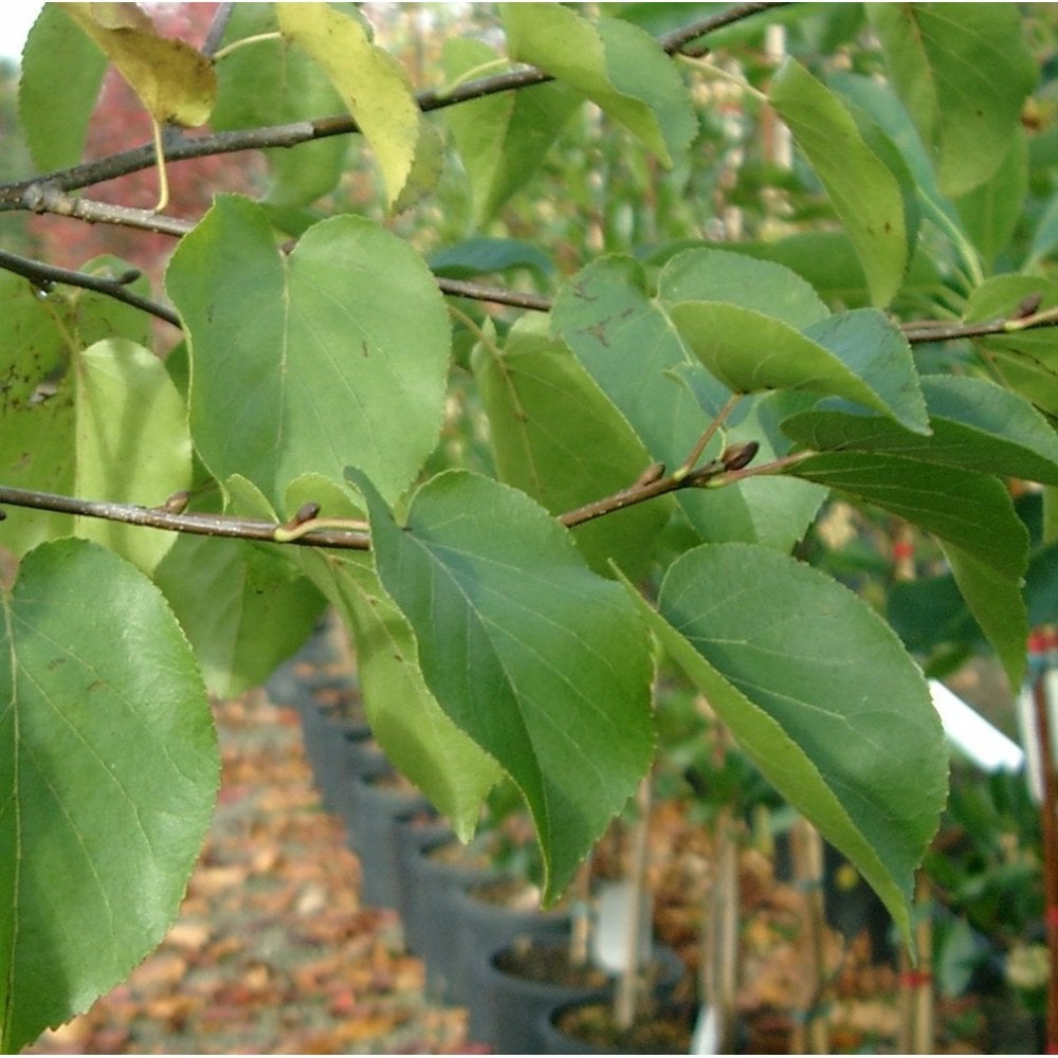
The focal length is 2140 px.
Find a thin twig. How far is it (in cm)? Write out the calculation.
Position in the image: (101, 211)
Endpoints: (24, 196), (189, 230)
Size in pixels = √((189 - 24)² + (230 - 196)²) = 168 px
Physical size ≈ 4.0 cm
Distance from the camera = focal length × physical size / size in pixels = 2140 × 4.0 / 168 = 51.0 cm
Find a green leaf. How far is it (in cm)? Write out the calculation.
Position in the image: (525, 653)
Endpoints: (433, 481), (610, 818)
Size in pixels = √((610 - 433)² + (818 - 481)²) = 381 px
Physical size ≈ 8.5 cm
Distance from the camera = focal length × physical size / size in pixels = 2140 × 8.5 / 381 = 47.7 cm
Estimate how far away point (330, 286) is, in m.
0.507
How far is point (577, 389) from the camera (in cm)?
52.8
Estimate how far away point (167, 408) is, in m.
0.518
